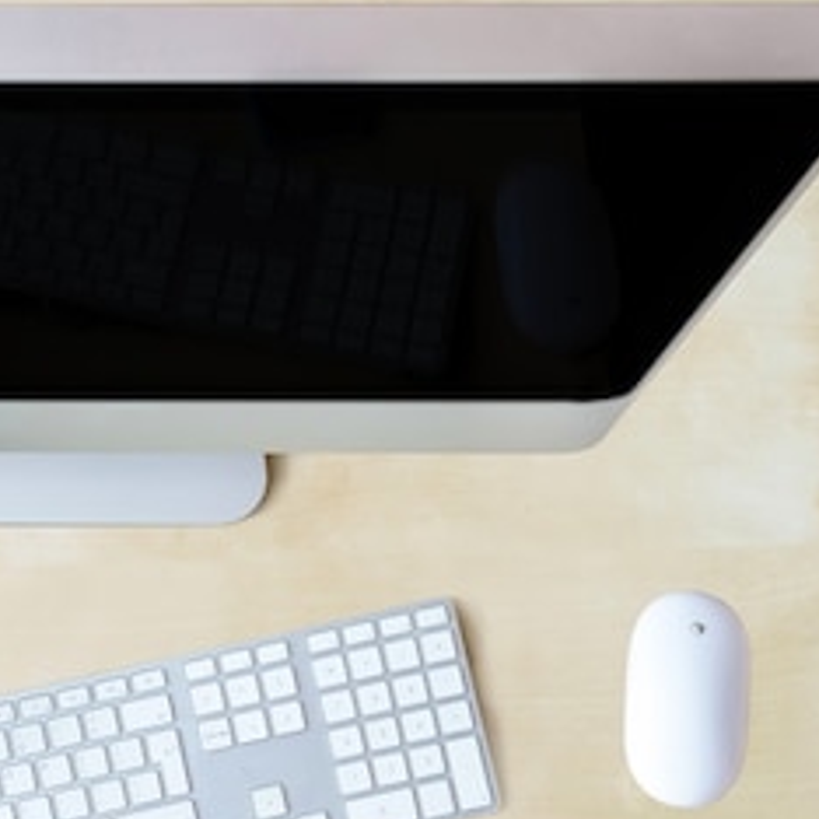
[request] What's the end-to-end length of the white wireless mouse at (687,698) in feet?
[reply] 0.3 ft
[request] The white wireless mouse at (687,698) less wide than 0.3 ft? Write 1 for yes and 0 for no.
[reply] 1
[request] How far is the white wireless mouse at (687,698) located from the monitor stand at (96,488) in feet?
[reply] 1.0 ft
